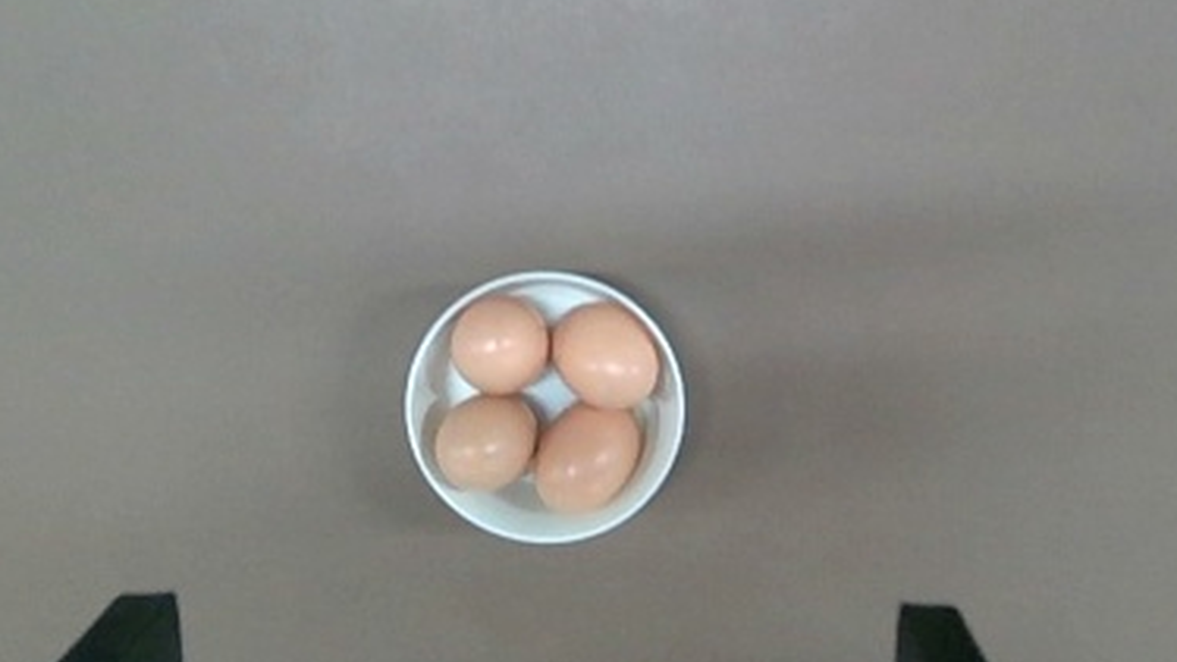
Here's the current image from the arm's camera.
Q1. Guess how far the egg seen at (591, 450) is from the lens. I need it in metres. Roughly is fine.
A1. The egg seen at (591, 450) sits about 0.52 m away.

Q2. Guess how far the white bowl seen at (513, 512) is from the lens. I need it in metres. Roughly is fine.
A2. The white bowl seen at (513, 512) sits about 0.53 m away.

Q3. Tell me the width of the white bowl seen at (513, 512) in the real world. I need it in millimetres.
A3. It measures about 120 mm.

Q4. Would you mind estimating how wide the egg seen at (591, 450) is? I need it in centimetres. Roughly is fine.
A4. About 4 cm, judging by the image.

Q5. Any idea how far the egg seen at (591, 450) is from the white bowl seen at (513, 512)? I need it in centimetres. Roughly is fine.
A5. I get 5 cm.

